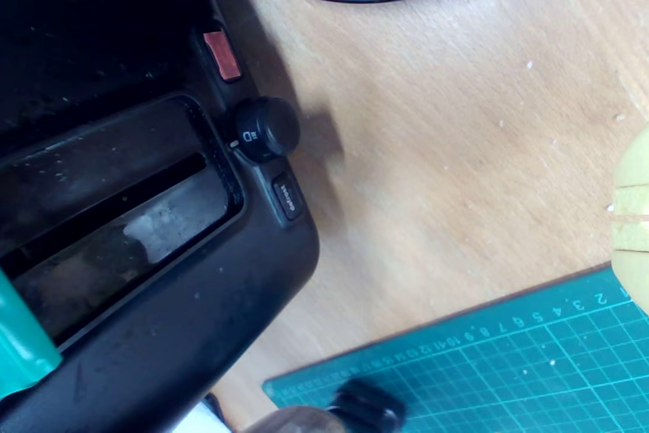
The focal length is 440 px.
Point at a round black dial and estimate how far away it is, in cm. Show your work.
Location: (266, 128)
Edges: (258, 97), (275, 157)
Apparent size = √((275 - 258)² + (157 - 97)²) = 62 px
Physical size ≈ 3.2 cm
Depth = focal length × physical size / apparent size = 440 × 3.2 / 62 = 22.7 cm
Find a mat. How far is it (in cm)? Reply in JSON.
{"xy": [535, 373], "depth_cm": 31.0}
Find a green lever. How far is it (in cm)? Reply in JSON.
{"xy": [18, 343], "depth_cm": 11.7}
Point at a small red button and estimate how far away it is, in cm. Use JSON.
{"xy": [222, 55], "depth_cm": 22.9}
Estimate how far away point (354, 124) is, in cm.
27.7
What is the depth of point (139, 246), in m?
0.183
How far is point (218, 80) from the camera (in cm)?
22.6
